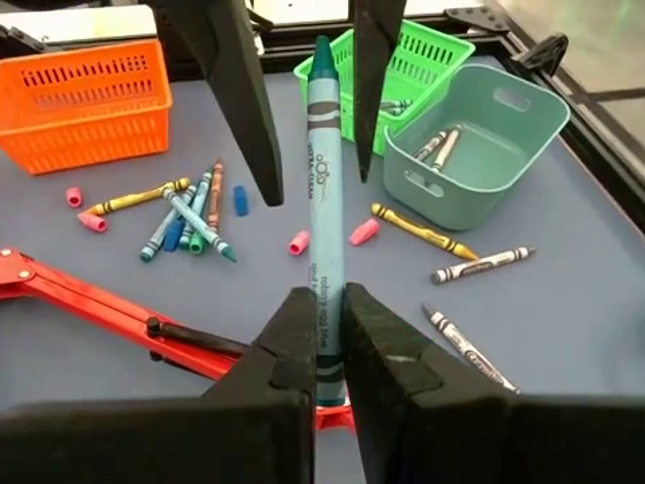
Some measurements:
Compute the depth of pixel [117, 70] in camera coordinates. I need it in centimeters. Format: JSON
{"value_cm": 41.9}
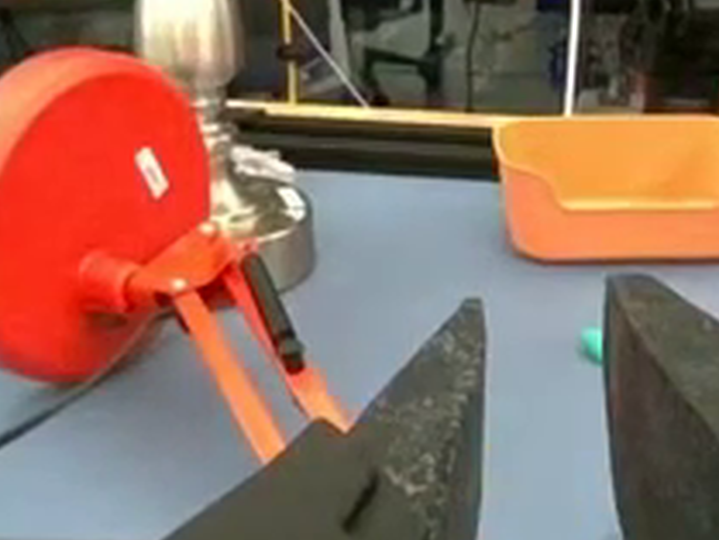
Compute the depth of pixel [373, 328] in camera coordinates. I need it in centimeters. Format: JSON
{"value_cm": 56.4}
